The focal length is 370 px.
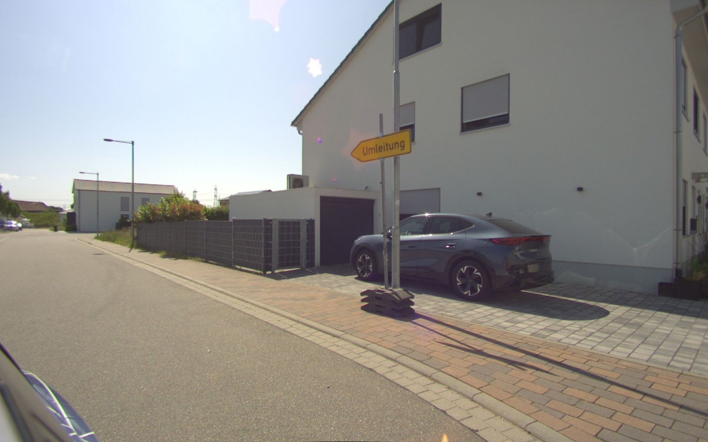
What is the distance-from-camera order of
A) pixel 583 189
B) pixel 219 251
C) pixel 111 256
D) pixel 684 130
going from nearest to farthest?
1. pixel 684 130
2. pixel 583 189
3. pixel 219 251
4. pixel 111 256

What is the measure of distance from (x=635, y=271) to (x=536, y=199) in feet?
8.33

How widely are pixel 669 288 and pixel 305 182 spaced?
39.0 feet

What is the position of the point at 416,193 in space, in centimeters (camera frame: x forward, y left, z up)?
(1204, -224, 82)

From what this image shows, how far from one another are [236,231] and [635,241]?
33.4 ft

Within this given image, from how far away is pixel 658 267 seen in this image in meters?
7.52

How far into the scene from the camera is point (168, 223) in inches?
681

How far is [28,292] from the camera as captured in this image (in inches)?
316

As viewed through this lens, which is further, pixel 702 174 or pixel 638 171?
pixel 702 174

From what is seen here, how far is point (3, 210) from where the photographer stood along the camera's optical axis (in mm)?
48438

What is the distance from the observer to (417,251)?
7.51 metres

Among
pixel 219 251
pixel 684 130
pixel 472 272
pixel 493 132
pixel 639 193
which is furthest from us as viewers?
pixel 219 251

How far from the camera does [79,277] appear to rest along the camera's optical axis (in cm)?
1018

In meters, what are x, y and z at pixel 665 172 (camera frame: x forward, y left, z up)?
(7.40, -6.38, 0.93)

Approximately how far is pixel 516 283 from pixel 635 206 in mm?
3941

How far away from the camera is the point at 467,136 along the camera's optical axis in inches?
420

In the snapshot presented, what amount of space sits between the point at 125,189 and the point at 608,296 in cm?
6675

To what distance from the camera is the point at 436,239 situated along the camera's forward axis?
7164 millimetres

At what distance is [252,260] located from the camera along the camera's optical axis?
10.5 m

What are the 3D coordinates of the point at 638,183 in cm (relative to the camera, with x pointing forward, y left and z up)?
(773, -609, 74)

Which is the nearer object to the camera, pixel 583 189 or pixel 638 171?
pixel 638 171

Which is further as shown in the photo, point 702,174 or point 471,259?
point 702,174

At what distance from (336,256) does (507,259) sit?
6.51m
